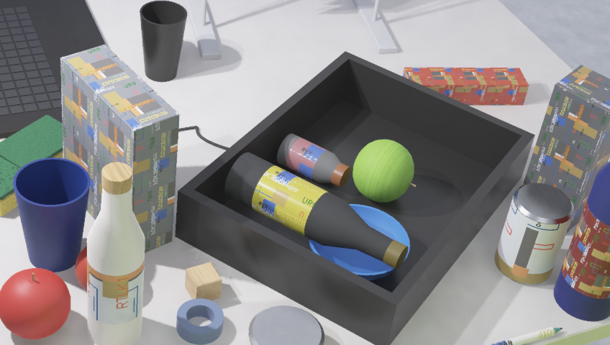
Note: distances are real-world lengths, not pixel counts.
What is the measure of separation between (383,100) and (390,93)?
0.062 feet

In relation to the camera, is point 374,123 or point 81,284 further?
point 374,123

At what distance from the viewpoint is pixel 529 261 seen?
1.35m

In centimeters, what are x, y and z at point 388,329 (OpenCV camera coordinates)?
(9.4, 17.7, 124.6)

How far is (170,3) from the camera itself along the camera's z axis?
5.220ft

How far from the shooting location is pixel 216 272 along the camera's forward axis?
4.224 ft

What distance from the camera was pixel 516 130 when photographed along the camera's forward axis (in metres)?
1.50

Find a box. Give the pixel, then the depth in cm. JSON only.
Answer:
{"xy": [121, 133], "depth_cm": 123.3}

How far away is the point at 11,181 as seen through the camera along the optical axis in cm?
136.1

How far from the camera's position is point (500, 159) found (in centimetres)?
153.2

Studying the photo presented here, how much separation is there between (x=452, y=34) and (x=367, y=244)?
0.63 metres

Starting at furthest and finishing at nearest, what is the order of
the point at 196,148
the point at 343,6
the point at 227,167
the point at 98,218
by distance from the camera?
the point at 343,6 → the point at 196,148 → the point at 227,167 → the point at 98,218

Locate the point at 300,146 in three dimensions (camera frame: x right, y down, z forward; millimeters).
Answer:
(-6, -35, 1464)

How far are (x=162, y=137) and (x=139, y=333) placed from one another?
22.0 cm

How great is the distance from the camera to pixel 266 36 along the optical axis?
5.717 feet

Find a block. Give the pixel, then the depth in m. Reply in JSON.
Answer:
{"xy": [203, 282], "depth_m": 1.272}

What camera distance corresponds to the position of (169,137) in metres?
1.25

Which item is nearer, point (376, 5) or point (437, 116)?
point (437, 116)

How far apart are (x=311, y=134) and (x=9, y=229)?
1.447 feet
